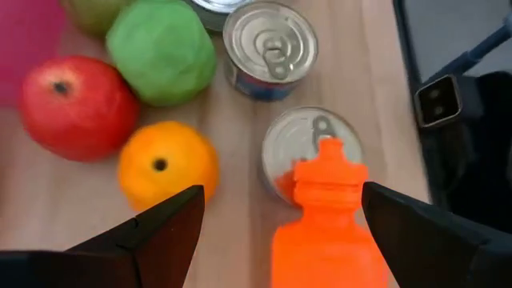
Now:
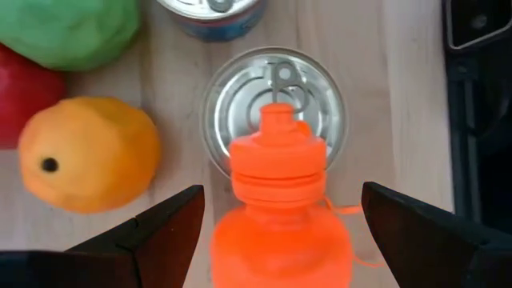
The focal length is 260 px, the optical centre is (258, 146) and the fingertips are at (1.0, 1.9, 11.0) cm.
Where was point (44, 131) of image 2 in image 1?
[157, 139]
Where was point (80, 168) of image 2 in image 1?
[183, 171]
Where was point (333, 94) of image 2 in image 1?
[356, 143]
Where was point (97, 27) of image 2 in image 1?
[197, 75]
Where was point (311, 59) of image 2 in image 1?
[341, 118]
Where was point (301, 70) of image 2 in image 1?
[334, 124]
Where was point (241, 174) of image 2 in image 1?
[306, 181]
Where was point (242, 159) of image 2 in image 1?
[311, 171]
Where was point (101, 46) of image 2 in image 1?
[192, 89]
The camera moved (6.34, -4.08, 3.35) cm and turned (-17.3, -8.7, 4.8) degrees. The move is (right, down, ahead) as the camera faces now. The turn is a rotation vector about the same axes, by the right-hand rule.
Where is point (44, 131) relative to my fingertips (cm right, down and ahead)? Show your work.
Same point in image 1: (157, 139)
Lens distortion: small
Without the rotation = (157, 139) rotated by (17.3, 8.7, -4.8) degrees = (193, 67)
Disparity in x = 193 - 44 = 149 px
Pixels from centre = 193 - 258 = -65 px
Depth = (focal length * move right - pixels from centre * move ahead) / disparity = (260 * 6.34 - (-65) * 3.35) / 149 = (1648.4 - (-217.75)) / 149 = 1866.15 / 149 = 12.5 cm
Right of the camera = (x - centre x) * depth / focal length = (44 - 258) * 12.5 / 260 = -10.3 cm
Down from the camera = (y - centre y) * depth / focal length = (131 - 146) * 12.5 / 260 = -0.7 cm
Offset = (right, down, depth) - fingertips = (-10.3, -0.7, 12.5) - (1.0, 1.9, 11.0) = (-11.3, -2.6, 1.5) cm
Between the fingers? no
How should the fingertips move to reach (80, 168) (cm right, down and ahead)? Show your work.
Same point in image 1: (183, 171)
Lens distortion: small
Without the rotation = (183, 171) rotated by (17.3, 8.7, -4.8) degrees = (223, 97)
Disparity in x = 223 - 80 = 143 px
Pixels from centre = 223 - 258 = -35 px
Depth = (focal length * move right - pixels from centre * move ahead) / disparity = (260 * 6.34 - (-35) * 3.35) / 143 = (1648.4 - (-117.25)) / 143 = 1765.65 / 143 = 12.3 cm
Right of the camera = (x - centre x) * depth / focal length = (80 - 258) * 12.3 / 260 = -8.4 cm
Down from the camera = (y - centre y) * depth / focal length = (168 - 146) * 12.3 / 260 = 1.0 cm
Offset = (right, down, depth) - fingertips = (-8.4, 1.0, 12.3) - (1.0, 1.9, 11.0) = (-9.4, -0.9, 1.3) cm
Between the fingers? no
